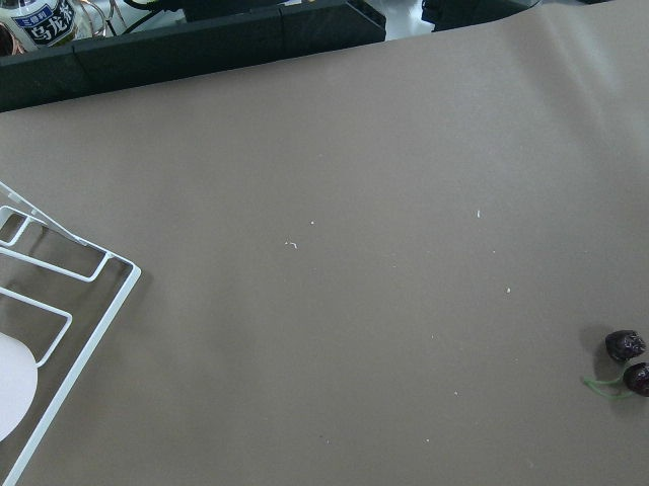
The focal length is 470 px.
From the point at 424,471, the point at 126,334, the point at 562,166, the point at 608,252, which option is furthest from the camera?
the point at 562,166

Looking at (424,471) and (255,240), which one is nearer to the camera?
(424,471)

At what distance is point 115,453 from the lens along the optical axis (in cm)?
34.1

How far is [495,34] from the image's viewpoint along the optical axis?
0.482m

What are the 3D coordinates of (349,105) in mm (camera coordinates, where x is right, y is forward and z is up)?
(23, 448, 133)

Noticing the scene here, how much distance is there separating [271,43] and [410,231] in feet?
0.735

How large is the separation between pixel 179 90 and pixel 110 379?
0.875ft

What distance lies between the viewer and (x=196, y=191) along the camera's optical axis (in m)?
0.413

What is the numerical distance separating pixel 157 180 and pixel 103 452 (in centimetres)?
22.1

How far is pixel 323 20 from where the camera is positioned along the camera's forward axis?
444 mm

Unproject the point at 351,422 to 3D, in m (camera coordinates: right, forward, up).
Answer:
(0.020, 0.353, -0.133)

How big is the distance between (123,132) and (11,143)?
0.327ft

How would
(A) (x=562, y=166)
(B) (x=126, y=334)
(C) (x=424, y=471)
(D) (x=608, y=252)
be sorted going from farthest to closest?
1. (A) (x=562, y=166)
2. (D) (x=608, y=252)
3. (B) (x=126, y=334)
4. (C) (x=424, y=471)

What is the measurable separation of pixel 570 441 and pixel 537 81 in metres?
0.330

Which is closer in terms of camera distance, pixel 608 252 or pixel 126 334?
pixel 126 334

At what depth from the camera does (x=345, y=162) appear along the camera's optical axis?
0.427m

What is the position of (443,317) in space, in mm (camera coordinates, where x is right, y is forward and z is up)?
(96, 382, -58)

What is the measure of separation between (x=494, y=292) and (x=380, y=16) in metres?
0.287

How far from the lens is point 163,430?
348 mm

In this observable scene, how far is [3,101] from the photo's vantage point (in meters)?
0.432

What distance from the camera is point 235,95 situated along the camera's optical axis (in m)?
0.448

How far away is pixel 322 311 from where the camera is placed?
381 mm

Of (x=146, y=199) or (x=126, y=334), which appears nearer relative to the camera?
(x=126, y=334)
